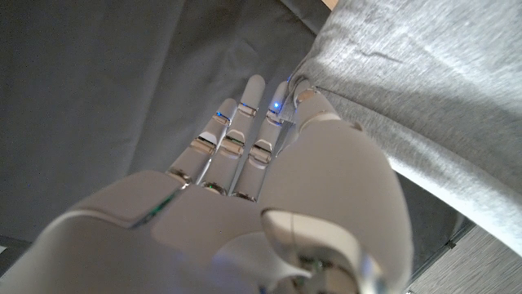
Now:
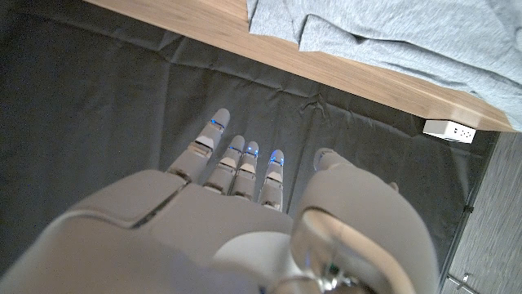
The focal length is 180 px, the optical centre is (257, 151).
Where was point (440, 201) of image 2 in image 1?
[430, 228]
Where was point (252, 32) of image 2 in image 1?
out of view
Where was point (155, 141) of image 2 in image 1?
[160, 51]
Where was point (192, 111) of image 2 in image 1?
[215, 29]
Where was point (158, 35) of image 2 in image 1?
out of view
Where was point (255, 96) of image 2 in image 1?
[297, 42]
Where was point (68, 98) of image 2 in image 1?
out of view
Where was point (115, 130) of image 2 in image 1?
[111, 14]
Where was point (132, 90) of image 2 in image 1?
out of view
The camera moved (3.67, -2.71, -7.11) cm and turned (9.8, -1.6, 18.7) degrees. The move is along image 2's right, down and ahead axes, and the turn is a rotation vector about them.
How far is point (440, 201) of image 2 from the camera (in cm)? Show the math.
In image 1: (430, 228)
Lens distortion: small, but non-square pixels can throw off triangulation
Depth: about 71.8 cm
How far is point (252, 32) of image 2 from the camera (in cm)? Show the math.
In image 1: out of view, so can't triangulate
Depth: about 29.4 cm
